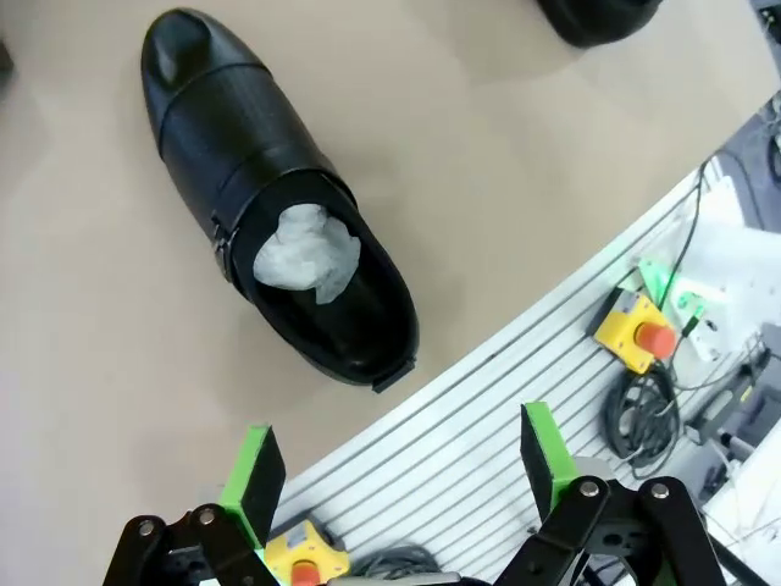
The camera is 30.5 centimetres above the table.
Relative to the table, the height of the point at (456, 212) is 0.0 centimetres.
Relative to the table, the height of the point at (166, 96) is 4.0 centimetres.
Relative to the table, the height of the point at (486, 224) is 0.0 centimetres.
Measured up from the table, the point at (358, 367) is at 8.3 centimetres.
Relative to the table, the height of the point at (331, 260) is 6.9 centimetres.
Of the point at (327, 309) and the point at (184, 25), the point at (327, 309) is higher.
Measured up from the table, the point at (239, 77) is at 5.0 centimetres.
